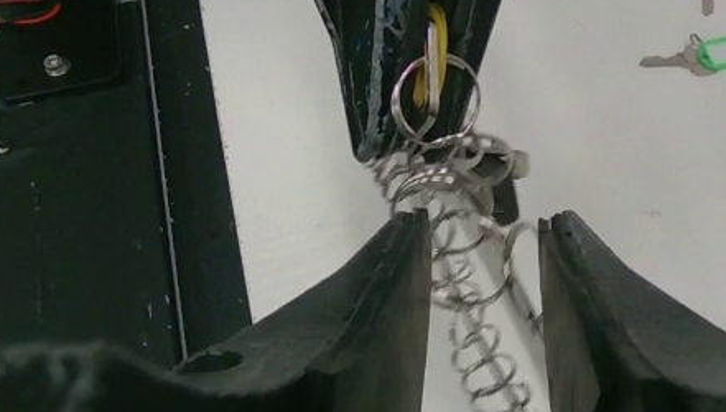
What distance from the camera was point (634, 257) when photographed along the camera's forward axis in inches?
14.90

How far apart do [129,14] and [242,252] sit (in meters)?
0.186

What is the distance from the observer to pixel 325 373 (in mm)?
72

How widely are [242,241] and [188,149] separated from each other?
0.071 metres

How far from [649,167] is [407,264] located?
1.085ft

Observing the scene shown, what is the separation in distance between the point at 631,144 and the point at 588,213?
0.183 feet

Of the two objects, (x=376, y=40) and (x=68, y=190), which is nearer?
(x=376, y=40)

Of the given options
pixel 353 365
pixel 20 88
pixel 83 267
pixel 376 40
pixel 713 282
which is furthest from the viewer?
pixel 20 88

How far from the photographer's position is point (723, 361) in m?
0.069

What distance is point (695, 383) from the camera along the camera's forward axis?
0.064 m

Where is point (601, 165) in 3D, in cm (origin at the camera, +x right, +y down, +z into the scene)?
(14.1, -2.3, 40.3)

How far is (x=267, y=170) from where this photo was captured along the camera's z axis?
41.8cm

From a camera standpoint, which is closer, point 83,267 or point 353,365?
point 353,365

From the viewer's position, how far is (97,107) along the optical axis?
0.442 metres

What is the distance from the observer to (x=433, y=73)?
146mm

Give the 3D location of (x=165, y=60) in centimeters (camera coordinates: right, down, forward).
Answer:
(-12.0, -9.1, 46.1)

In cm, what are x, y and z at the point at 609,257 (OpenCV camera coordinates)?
(4.0, 0.9, 11.2)

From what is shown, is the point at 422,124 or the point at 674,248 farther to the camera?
the point at 674,248

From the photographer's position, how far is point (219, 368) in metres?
0.075

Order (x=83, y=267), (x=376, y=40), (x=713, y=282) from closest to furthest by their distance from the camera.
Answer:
1. (x=376, y=40)
2. (x=713, y=282)
3. (x=83, y=267)

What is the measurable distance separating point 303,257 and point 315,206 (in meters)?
0.030

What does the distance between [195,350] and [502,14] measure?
0.898 ft

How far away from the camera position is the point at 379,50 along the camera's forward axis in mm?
144
